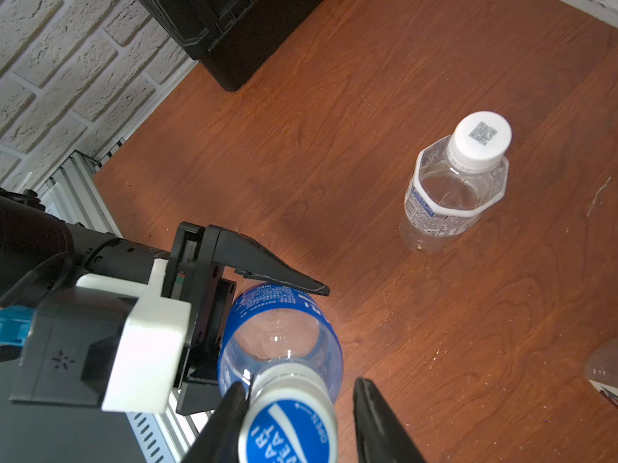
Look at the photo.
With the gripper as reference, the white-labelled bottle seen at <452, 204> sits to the right.
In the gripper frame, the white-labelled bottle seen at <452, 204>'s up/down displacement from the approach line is 0.022 m up.
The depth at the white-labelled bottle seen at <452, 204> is 0.197 m.
